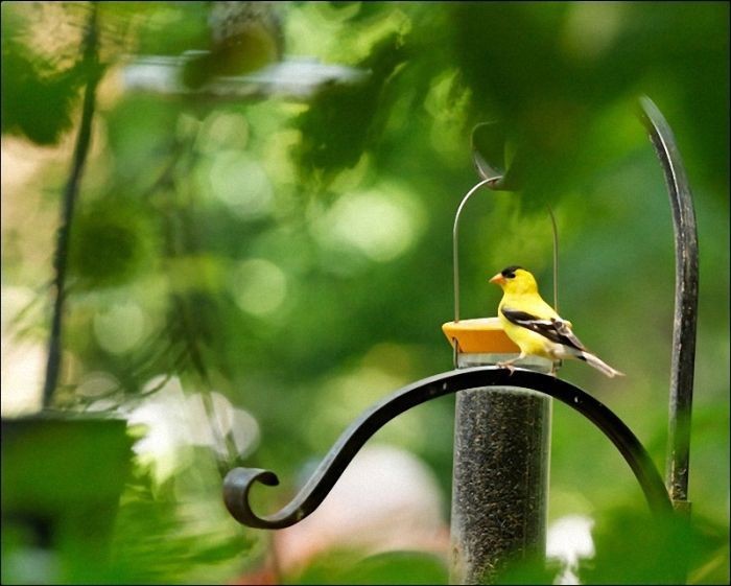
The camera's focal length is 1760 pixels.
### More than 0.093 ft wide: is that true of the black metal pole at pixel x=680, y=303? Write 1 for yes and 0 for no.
0

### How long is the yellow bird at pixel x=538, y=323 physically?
0.5 ft.

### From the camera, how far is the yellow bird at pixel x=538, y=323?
5.1 ft.

